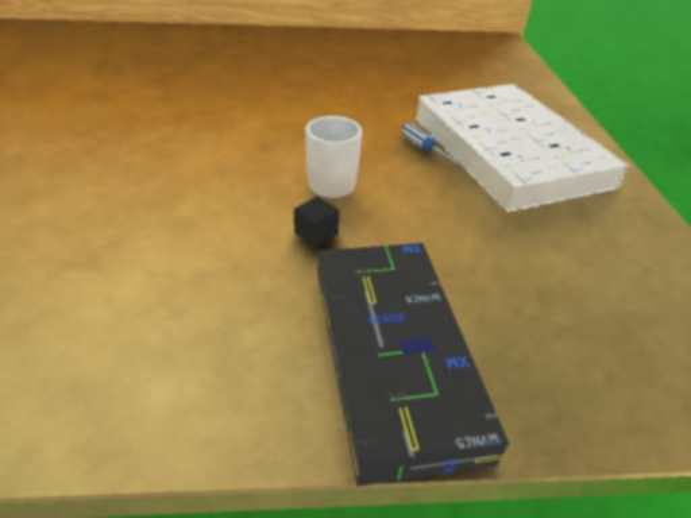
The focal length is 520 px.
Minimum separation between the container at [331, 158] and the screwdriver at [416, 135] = 0.111 m
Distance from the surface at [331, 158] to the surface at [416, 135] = 0.169 m
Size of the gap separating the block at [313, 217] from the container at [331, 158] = 0.041 m
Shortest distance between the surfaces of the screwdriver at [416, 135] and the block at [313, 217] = 0.192 m
